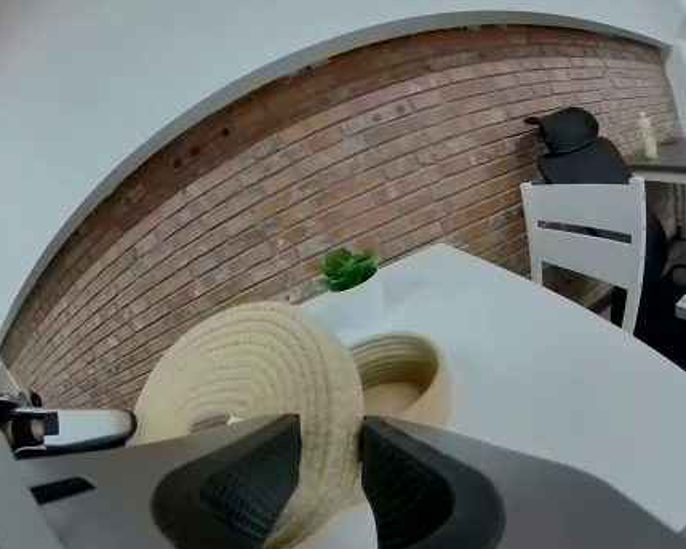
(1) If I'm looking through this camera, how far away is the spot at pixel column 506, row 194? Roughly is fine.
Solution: 81 centimeters from the camera.
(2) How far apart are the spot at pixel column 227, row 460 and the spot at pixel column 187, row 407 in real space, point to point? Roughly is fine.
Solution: About 11 centimeters apart.
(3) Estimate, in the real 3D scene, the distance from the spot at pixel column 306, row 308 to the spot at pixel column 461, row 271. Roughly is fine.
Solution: That's roughly 47 centimeters.
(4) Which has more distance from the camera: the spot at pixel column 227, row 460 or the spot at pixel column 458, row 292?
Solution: I think the spot at pixel column 458, row 292.
